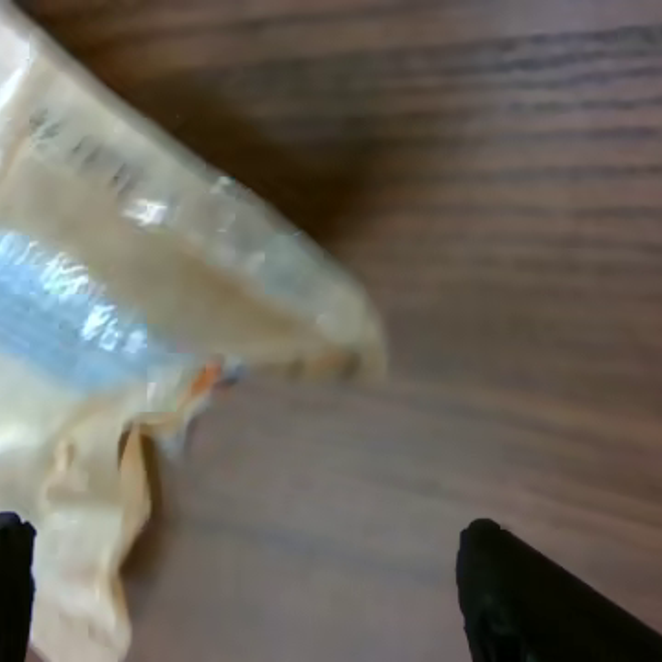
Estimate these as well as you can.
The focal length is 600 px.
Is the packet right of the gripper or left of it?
Left
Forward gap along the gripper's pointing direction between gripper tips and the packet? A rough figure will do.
59 millimetres
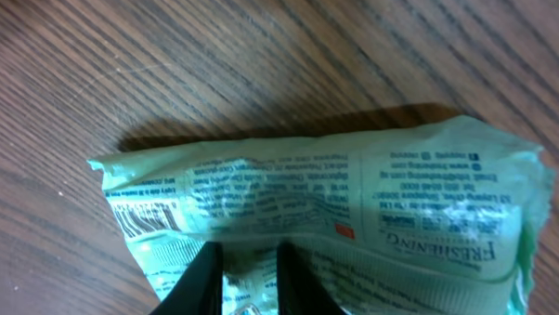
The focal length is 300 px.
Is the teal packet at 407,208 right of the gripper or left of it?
Right
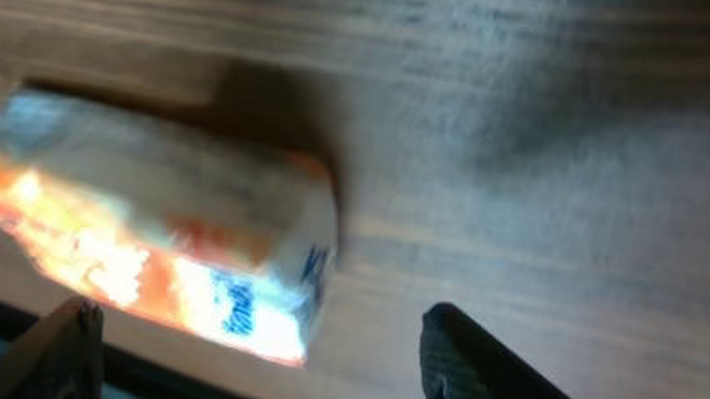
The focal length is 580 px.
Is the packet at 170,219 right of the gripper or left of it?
Left
